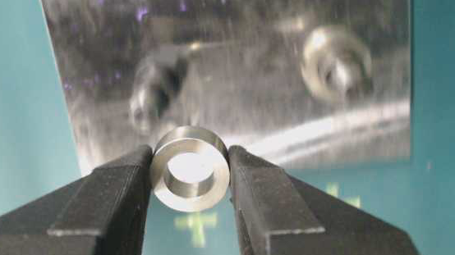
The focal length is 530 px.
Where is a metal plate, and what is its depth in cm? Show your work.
Position in the image: (225, 52)
Opposite edges: (55, 63), (410, 51)
Span in pixels = sqrt((410 - 55)^2 + (63 - 51)^2) = 355 px
Actual span ≈ 14.9 cm
Depth = focal length * actual span / span in pixels = 530 * 14.9 / 355 = 22.2 cm
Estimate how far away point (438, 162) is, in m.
0.262
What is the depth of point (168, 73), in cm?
21.2
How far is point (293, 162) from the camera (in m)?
0.238
